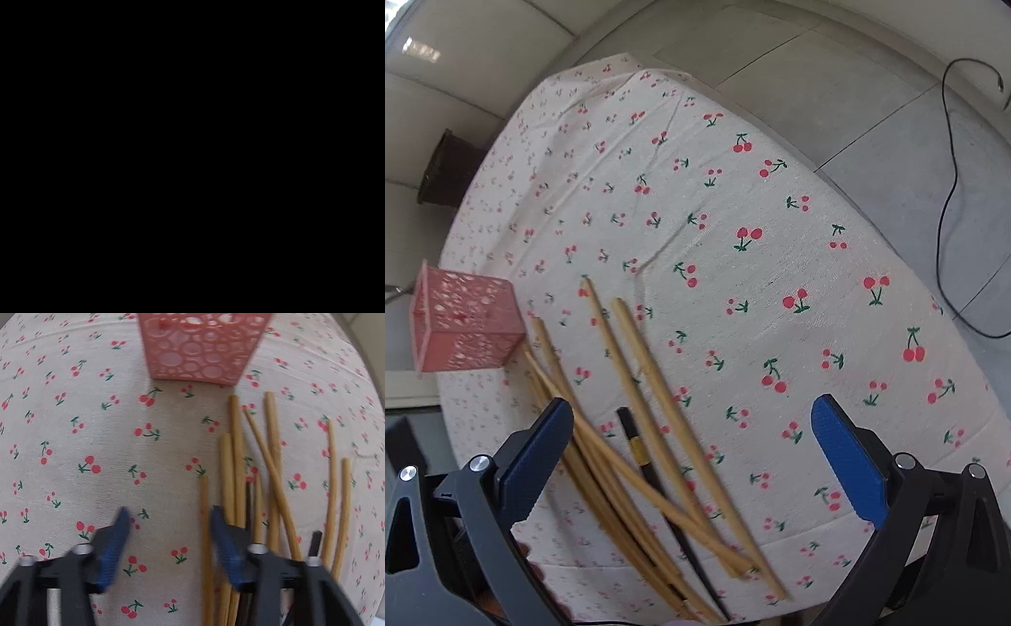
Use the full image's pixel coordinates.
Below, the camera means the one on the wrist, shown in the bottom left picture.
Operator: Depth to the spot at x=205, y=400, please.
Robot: Approx. 13.7 cm
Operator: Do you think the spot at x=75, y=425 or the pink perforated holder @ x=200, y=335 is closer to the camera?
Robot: The pink perforated holder @ x=200, y=335
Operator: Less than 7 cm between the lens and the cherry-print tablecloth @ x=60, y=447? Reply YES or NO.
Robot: NO
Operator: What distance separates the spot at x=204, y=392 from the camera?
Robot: Approx. 13.8 cm
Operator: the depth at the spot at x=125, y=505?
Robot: Approx. 11.9 cm
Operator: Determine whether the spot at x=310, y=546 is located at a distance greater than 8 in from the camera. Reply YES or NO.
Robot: NO
